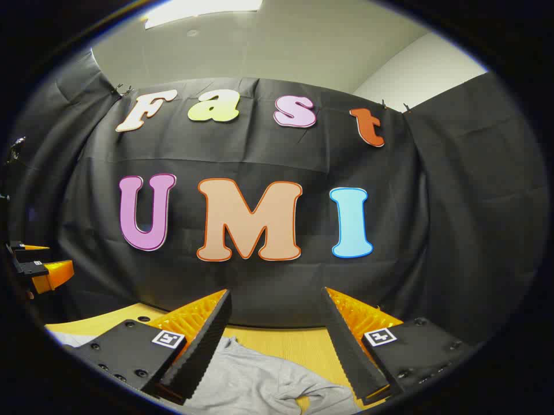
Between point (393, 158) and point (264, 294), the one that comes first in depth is point (264, 294).
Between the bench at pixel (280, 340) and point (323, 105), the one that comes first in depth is the bench at pixel (280, 340).
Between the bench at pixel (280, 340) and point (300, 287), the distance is 24.5 centimetres.
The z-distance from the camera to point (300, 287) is 61.0 centimetres.
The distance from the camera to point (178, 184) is 61.5 centimetres.
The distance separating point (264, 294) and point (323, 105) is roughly 110.1 centimetres.
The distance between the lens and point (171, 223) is 59.4 centimetres.
